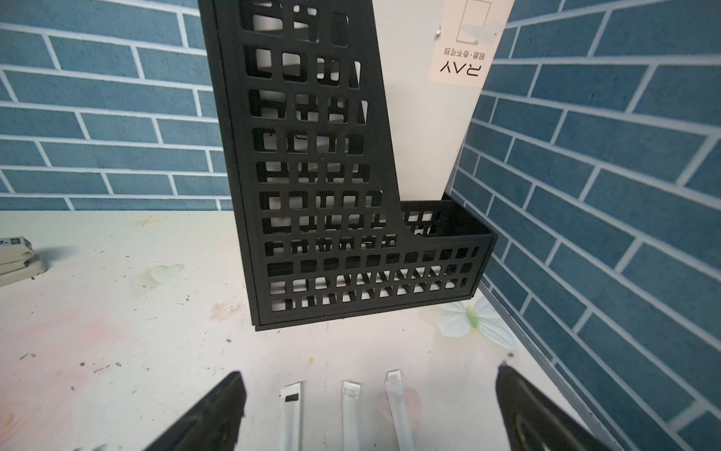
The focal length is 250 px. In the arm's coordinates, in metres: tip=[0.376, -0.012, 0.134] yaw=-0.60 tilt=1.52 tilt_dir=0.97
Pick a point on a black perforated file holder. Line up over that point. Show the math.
Black perforated file holder: pixel (331, 196)
Spot straight below the gripper: below the picture
Gap right in the picture: about -0.031 m
Gap up in the picture: about 0.147 m
Picture right, in the arm's axes = (cos(yaw), sin(yaw)) = (cos(-0.60), sin(-0.60)) = (0.825, -0.565)
Picture up, in the arm's axes = (-sin(yaw), cos(yaw)) = (0.565, 0.825)
Move = gap right * picture right + gap up * picture up = -0.031 * (0.825, -0.565) + 0.147 * (0.565, 0.825) = (0.057, 0.139) m
Goal = tip + move = (0.376, -0.012) + (0.057, 0.139) = (0.433, 0.127) m
Distance to move = sqrt(0.057^2 + 0.139^2) = 0.150 m
Lined up before moving (within 0.02 m)? 0.150 >= 0.02, so no
